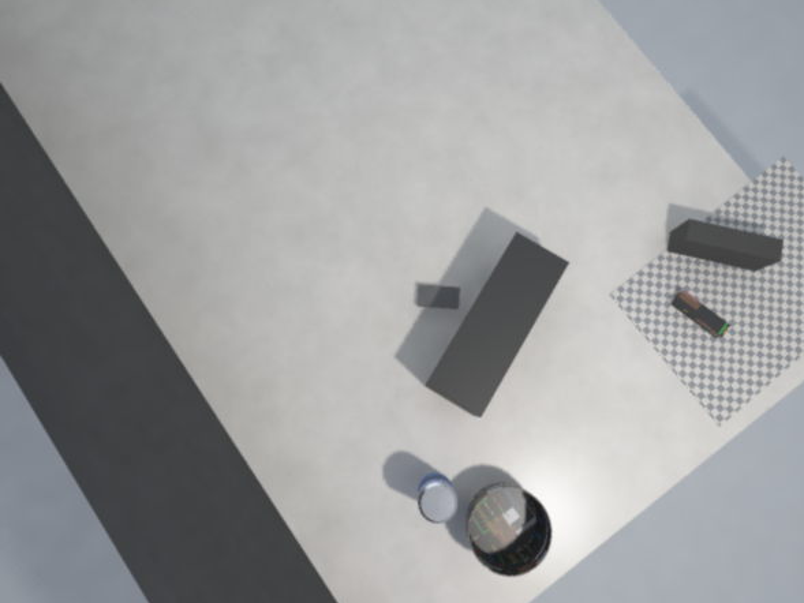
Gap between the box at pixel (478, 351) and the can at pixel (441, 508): 10.0 cm
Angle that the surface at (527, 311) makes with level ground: 0 degrees
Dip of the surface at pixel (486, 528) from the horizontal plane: 0 degrees
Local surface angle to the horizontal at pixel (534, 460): 0 degrees
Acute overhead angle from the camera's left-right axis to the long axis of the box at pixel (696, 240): 13 degrees
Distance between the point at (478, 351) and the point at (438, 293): 15.7 cm
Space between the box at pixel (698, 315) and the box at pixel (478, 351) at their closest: 19.6 cm
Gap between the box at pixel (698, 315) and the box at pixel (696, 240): 6.4 cm
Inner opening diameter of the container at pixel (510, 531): 11.4 cm
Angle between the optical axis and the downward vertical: 9 degrees
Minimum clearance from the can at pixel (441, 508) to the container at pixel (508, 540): 2.5 cm
